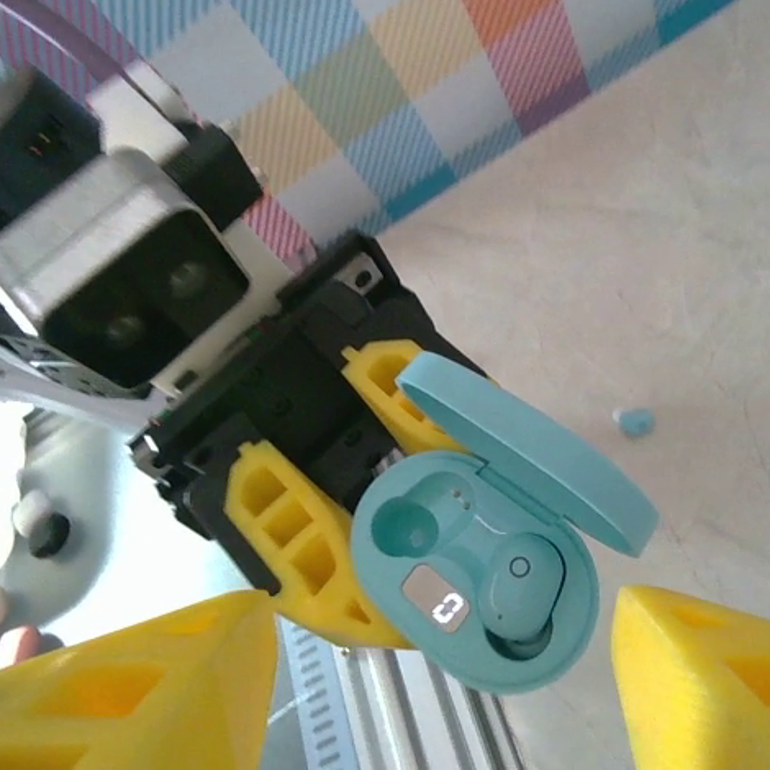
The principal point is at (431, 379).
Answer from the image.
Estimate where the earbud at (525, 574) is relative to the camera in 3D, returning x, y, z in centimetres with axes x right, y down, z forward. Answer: (1.9, 3.9, 13.0)
